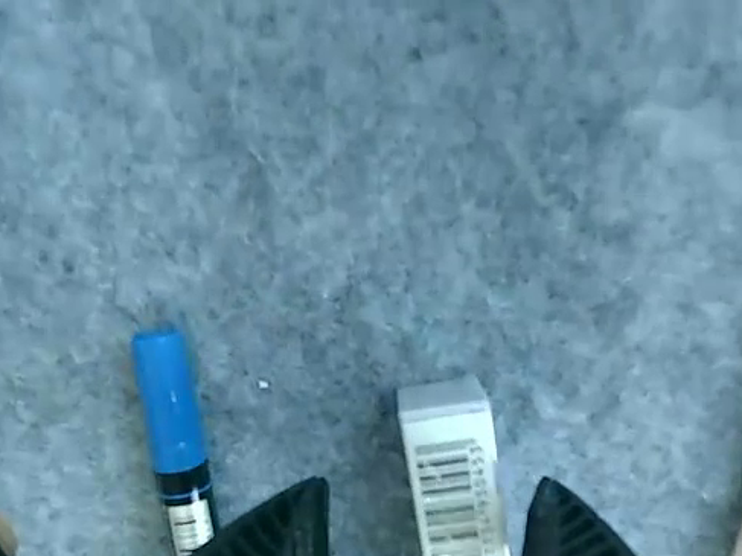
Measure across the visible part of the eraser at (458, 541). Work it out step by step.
Actual span ≈ 1.5 cm
Edges: (421, 548), (504, 534)
Apparent span = √((504 − 421)² + (548 − 534)²) = 84 px
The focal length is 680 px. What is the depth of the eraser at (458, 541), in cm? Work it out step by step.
Depth = focal length × actual span ÷ apparent span = 680 × 1.5 ÷ 84 = 12.1 cm
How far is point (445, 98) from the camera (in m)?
0.118
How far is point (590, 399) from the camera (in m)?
0.132
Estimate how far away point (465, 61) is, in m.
0.116
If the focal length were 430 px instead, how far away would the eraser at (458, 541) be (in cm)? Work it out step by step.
Depth = focal length × actual span ÷ apparent span = 430 × 1.5 ÷ 84 = 7.7 cm
